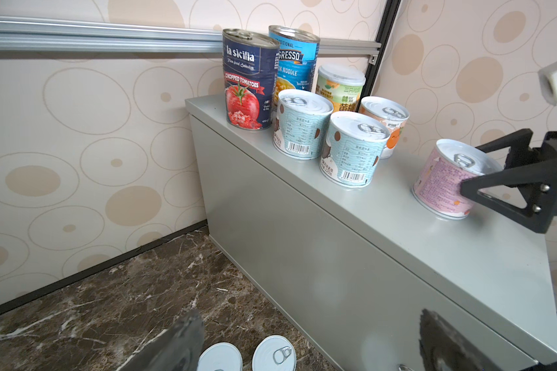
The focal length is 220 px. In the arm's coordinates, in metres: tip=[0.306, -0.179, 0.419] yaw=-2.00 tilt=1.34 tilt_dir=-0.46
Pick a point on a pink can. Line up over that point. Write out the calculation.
Pink can: at (443, 181)
Where the gripper would land: below the picture
Error right in the picture: about 0.156 m
Error up in the picture: about 0.162 m
Picture right, in the arm's axes = (cos(yaw), sin(yaw)) = (cos(-2.00), sin(-2.00)) = (-0.416, -0.909)
Picture up, in the arm's axes = (-sin(yaw), cos(yaw)) = (0.909, -0.416)
Move = error right * picture right + error up * picture up = 0.156 * (-0.416, -0.909) + 0.162 * (0.909, -0.416) = (0.082, -0.209) m
Target = tip + move = (0.306, -0.179) + (0.082, -0.209) = (0.388, -0.388) m
Distance to move = sqrt(0.082^2 + (-0.209)^2) = 0.225 m
Already lined up (within 0.02 m)? 0.225 >= 0.02, so no
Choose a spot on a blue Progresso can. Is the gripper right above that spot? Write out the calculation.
Blue Progresso can: at (296, 57)
Where the gripper would land: below the picture
Error right in the picture: about -0.027 m
Error up in the picture: about 0.356 m
Picture right, in the arm's axes = (cos(yaw), sin(yaw)) = (cos(-2.00), sin(-2.00)) = (-0.416, -0.909)
Picture up, in the arm's axes = (-sin(yaw), cos(yaw)) = (0.909, -0.416)
Move = error right * picture right + error up * picture up = -0.027 * (-0.416, -0.909) + 0.356 * (0.909, -0.416) = (0.335, -0.124) m
Target = tip + move = (0.306, -0.179) + (0.335, -0.124) = (0.641, -0.303) m
Distance to move = sqrt(0.335^2 + (-0.124)^2) = 0.357 m
Lined up (within 0.02 m)? 0.357 >= 0.02, so no
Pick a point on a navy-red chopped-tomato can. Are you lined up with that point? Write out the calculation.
Navy-red chopped-tomato can: at (250, 78)
Where the gripper would land: below the picture
Error right in the picture: about -0.082 m
Error up in the picture: about 0.275 m
Picture right, in the arm's axes = (cos(yaw), sin(yaw)) = (cos(-2.00), sin(-2.00)) = (-0.416, -0.909)
Picture up, in the arm's axes = (-sin(yaw), cos(yaw)) = (0.909, -0.416)
Move = error right * picture right + error up * picture up = -0.082 * (-0.416, -0.909) + 0.275 * (0.909, -0.416) = (0.284, -0.040) m
Target = tip + move = (0.306, -0.179) + (0.284, -0.040) = (0.590, -0.219) m
Distance to move = sqrt(0.284^2 + (-0.040)^2) = 0.287 m
Lined up (within 0.02 m)? 0.287 >= 0.02, so no
